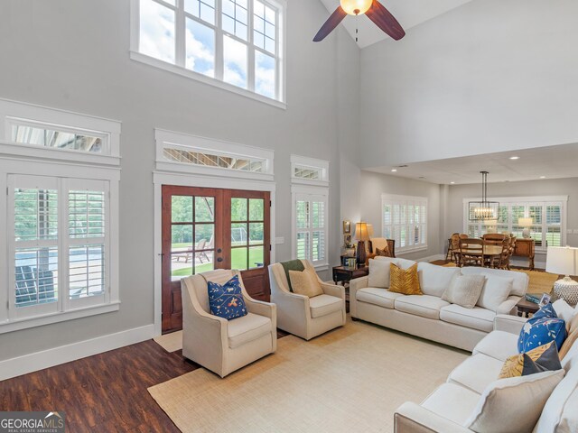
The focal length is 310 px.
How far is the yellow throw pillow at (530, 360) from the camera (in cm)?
168.1
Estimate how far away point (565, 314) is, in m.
2.465
